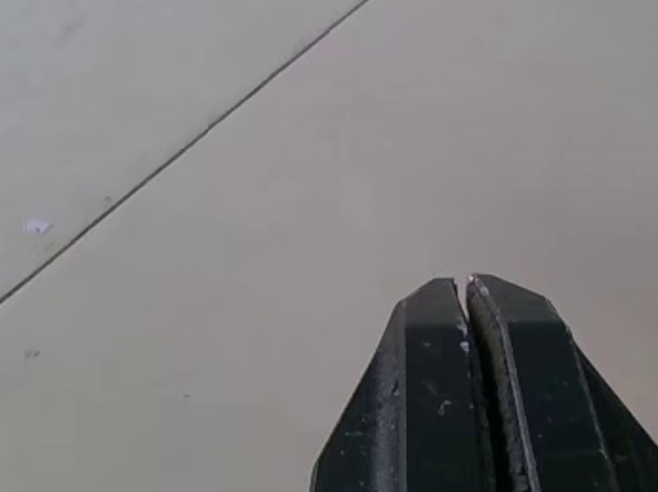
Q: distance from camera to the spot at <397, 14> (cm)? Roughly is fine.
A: 27
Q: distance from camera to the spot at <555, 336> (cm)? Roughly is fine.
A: 7
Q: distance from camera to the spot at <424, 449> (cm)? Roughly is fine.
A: 6
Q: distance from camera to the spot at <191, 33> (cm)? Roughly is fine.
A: 24
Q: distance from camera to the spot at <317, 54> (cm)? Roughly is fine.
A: 24
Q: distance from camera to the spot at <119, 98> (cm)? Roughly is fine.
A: 22
